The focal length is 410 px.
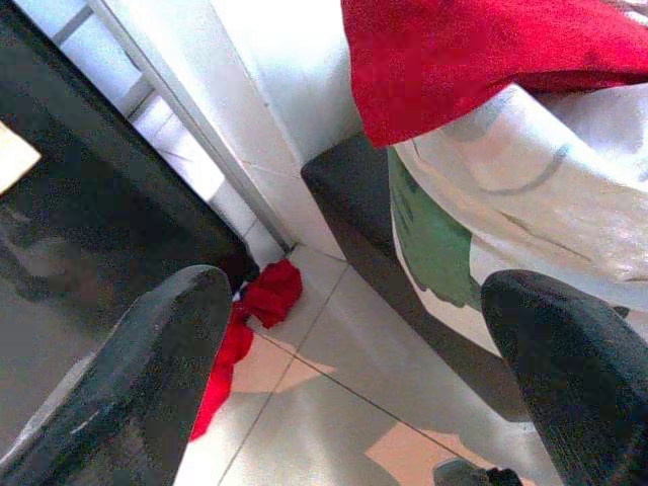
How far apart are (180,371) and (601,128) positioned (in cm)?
13.1

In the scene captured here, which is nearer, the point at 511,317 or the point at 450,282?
the point at 511,317

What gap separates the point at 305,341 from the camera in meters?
0.816

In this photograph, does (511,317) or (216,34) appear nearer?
(511,317)

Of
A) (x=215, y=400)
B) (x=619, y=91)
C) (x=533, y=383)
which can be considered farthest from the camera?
(x=215, y=400)

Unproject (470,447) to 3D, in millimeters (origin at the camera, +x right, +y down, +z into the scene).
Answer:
(224, 322, 652)

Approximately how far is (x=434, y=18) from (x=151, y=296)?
126mm

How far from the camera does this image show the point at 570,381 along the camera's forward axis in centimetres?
7.0

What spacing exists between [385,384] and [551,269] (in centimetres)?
60.2

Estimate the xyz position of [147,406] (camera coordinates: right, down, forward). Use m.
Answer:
(-0.028, 0.024, 0.061)

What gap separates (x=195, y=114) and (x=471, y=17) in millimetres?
552

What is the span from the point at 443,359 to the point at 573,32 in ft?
2.186

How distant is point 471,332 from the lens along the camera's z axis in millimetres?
352

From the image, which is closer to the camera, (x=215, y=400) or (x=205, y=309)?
(x=205, y=309)

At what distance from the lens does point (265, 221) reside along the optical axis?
86.9 centimetres

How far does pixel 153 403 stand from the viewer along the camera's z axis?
0.207 ft

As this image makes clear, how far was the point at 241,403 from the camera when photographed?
0.795 meters

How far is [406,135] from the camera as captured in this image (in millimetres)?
156

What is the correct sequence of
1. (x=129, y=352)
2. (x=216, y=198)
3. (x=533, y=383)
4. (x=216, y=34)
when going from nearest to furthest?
(x=129, y=352)
(x=533, y=383)
(x=216, y=34)
(x=216, y=198)

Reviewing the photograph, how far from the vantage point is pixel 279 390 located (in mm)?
789

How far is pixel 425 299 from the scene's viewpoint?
0.378 metres

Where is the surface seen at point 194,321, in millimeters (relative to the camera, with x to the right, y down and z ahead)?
(-27, 15, 80)

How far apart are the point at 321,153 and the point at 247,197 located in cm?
28.0
